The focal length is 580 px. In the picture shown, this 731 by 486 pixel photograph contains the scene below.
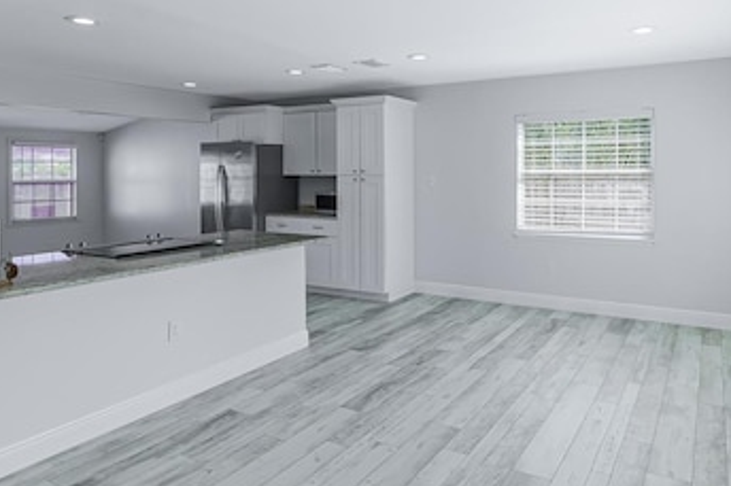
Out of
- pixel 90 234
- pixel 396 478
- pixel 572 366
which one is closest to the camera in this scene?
pixel 396 478

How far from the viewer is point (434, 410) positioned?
11.3 ft

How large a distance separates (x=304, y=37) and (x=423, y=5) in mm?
1140

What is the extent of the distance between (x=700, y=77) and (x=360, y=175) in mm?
3444

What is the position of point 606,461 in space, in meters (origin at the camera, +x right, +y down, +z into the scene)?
(1.18, 1.06, 2.73)

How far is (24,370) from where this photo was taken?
9.92ft

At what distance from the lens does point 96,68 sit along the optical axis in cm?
559

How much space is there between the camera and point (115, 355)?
11.3 ft

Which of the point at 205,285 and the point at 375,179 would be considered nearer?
the point at 205,285

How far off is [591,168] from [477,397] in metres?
2.93

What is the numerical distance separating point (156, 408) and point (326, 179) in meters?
4.23

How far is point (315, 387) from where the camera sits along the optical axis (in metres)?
3.88

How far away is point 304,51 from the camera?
15.4 feet

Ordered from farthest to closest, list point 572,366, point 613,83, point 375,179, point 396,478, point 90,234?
point 90,234 > point 375,179 > point 613,83 > point 572,366 > point 396,478

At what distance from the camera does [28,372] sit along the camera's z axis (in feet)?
9.97

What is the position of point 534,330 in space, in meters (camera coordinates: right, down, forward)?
(1.52, 0.77, 5.04)

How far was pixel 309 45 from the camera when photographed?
14.7 feet

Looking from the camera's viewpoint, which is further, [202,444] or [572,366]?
[572,366]

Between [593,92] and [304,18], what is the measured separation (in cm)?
303

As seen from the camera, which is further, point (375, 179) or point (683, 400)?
point (375, 179)

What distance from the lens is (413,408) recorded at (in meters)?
3.47

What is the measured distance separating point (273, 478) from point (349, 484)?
359 mm

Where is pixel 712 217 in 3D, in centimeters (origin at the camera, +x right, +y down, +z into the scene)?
(307, -23, 480)
